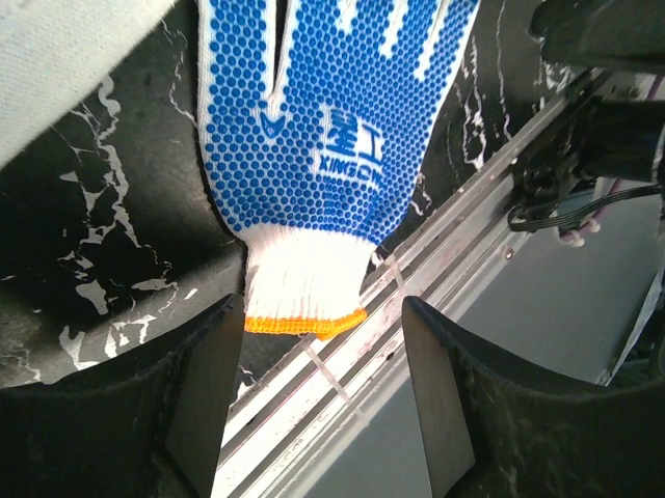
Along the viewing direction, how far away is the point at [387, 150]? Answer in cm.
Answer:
20.9
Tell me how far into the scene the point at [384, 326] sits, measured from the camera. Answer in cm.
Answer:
25.7
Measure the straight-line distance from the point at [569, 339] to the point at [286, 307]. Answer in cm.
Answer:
44.5
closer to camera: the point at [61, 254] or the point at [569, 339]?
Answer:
point at [61, 254]
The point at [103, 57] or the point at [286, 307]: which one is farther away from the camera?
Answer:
point at [286, 307]
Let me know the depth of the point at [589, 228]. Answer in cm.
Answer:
41.3
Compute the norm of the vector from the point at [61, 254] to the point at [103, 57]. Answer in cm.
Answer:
6.5
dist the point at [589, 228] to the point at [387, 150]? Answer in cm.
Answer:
31.6
